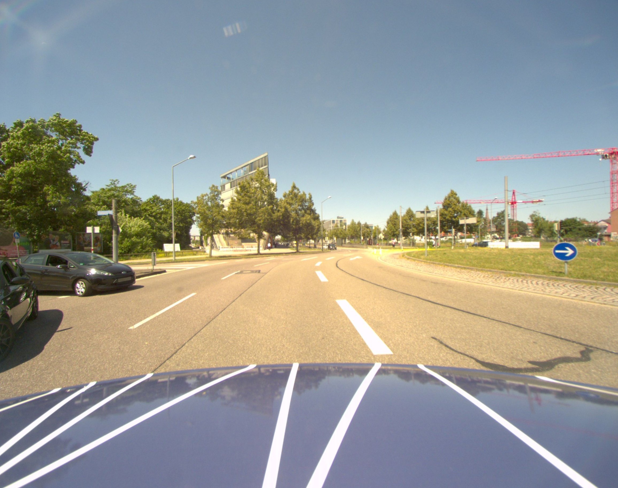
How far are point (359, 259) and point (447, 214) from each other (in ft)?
181

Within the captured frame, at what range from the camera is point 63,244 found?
26.4 m

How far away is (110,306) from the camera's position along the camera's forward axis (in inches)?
256

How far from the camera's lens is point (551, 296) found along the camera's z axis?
6.60m

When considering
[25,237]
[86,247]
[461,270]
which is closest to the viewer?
[461,270]

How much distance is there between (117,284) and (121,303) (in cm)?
115

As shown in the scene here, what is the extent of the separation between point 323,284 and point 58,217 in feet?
96.0

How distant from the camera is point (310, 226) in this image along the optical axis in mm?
43524

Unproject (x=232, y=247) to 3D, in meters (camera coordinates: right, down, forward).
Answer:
(-18.30, 0.79, 56.53)

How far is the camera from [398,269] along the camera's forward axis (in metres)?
12.8

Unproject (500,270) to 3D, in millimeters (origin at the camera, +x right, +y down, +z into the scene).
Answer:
(7549, 1051, 10077)

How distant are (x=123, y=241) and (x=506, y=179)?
5018cm

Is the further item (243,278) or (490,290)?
(243,278)

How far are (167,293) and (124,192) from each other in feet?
187

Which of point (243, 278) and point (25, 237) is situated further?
point (25, 237)

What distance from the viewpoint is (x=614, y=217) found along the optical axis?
78.8 m

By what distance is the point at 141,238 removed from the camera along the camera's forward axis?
129 ft

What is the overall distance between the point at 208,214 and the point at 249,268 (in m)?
14.4

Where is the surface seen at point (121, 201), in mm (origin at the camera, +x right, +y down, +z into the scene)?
(-36423, -8237, 45037)

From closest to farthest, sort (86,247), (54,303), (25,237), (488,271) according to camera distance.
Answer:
1. (54,303)
2. (488,271)
3. (25,237)
4. (86,247)

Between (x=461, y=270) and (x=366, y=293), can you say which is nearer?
(x=366, y=293)

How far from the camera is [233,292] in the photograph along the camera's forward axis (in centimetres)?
799

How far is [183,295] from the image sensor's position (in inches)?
307
